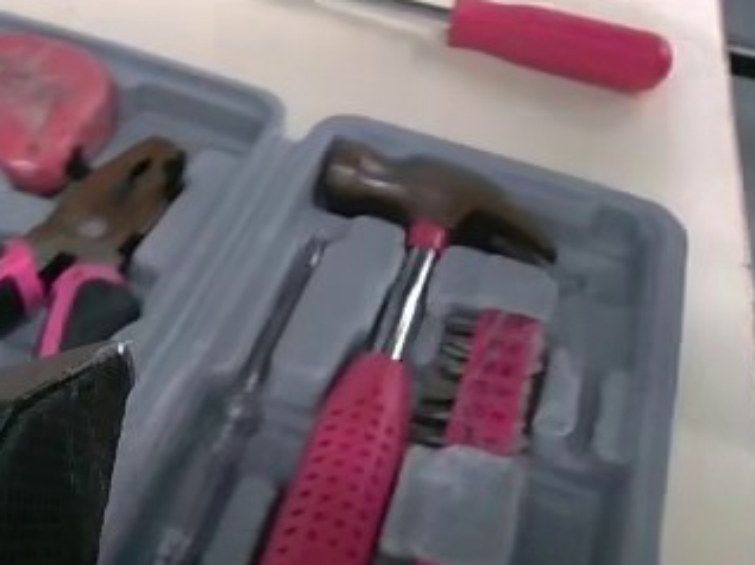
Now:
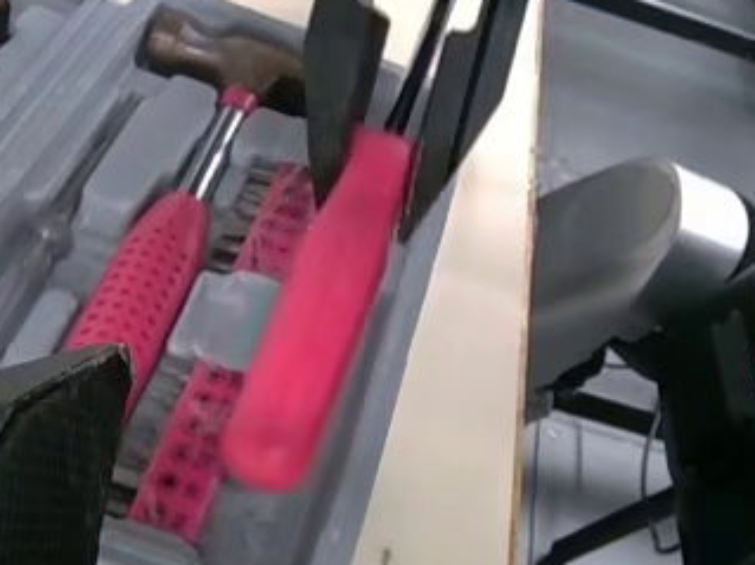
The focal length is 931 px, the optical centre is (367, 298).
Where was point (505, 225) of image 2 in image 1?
[734, 362]
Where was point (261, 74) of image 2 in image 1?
[450, 206]
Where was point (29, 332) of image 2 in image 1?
[226, 532]
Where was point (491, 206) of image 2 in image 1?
[716, 340]
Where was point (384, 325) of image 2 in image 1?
[623, 501]
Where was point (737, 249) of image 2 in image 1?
out of view
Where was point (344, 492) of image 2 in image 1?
out of view
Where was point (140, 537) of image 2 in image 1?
out of view
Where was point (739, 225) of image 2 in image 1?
out of view
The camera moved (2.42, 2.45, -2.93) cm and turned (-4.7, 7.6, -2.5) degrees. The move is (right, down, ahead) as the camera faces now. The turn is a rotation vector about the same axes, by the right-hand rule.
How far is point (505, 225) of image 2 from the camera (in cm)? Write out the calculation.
In image 1: (734, 362)
Lens distortion: small
Without the rotation = (734, 362) rotated by (4.7, -7.6, 2.5) degrees = (595, 297)
Shift in x = 595 − 505 = 90 px
Pixels from centre = 595 − 367 = 228 px
Depth = (focal length × move right − pixels from centre × move ahead) ÷ shift = (931 × 2.42 − 228 × (-2.93)) ÷ 90 = (2253.02 − (-668.04)) ÷ 90 = 2921.06 ÷ 90 = 32.5 cm
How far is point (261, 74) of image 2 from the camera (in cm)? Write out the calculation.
In image 1: (450, 206)
Lens distortion: small
Without the rotation = (450, 206) rotated by (4.7, -7.6, 2.5) degrees = (332, 129)
Shift in x = 332 − 261 = 71 px
Pixels from centre = 332 − 367 = -35 px
Depth = (focal length × move right − pixels from centre × move ahead) ÷ shift = (931 × 2.42 − (-35) × (-2.93)) ÷ 71 = (2253.02 − 102.55) ÷ 71 = 2150.47 ÷ 71 = 30.3 cm
